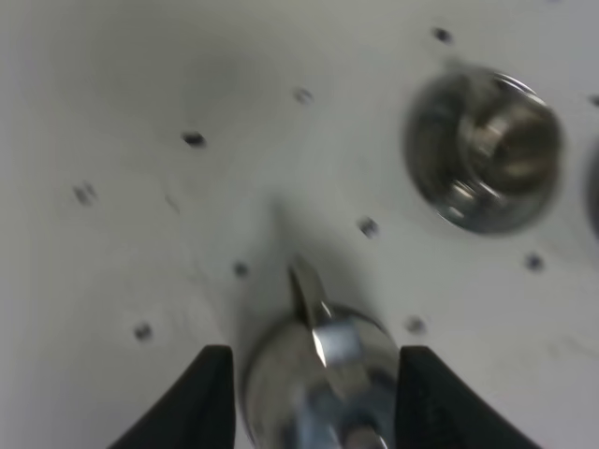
depth of the spot at pixel (515, 166): 29.0 cm
3D dist the spot at pixel (167, 195) to the spot at pixel (23, 308): 9.6 cm
the spot at pixel (134, 404) / the spot at pixel (515, 166) distance: 23.6 cm
range the spot at pixel (564, 36) to the spot at pixel (533, 137): 8.0 cm
the spot at pixel (542, 360) camera depth: 32.6 cm
